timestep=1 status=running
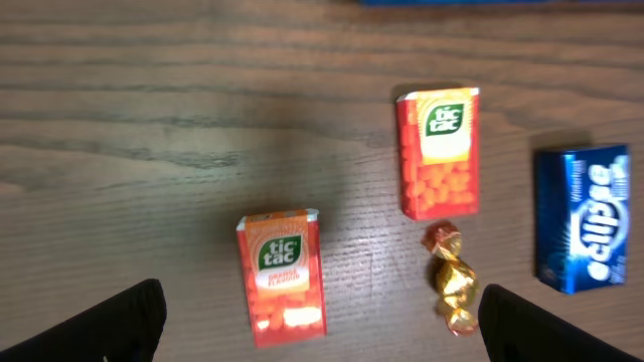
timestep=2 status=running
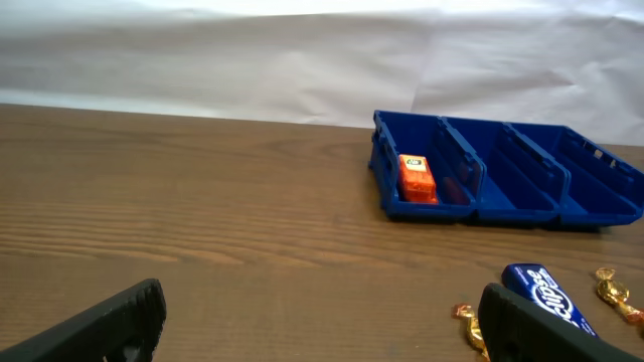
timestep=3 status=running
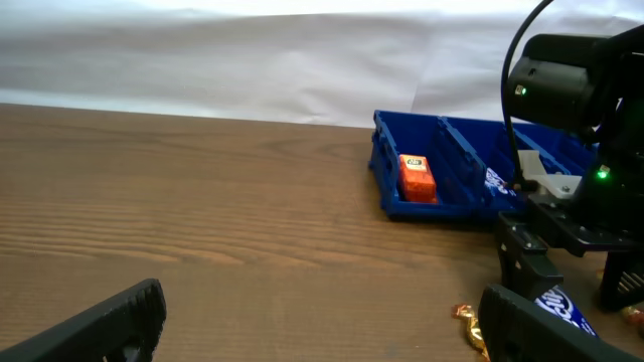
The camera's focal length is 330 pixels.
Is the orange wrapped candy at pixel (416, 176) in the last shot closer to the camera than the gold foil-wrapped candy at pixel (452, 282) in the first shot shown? no
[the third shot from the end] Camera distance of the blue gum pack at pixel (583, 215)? 16.9 centimetres
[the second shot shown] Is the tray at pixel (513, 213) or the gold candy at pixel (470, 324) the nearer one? the gold candy
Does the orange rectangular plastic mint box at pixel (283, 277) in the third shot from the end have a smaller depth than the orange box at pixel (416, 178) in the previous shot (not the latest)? yes
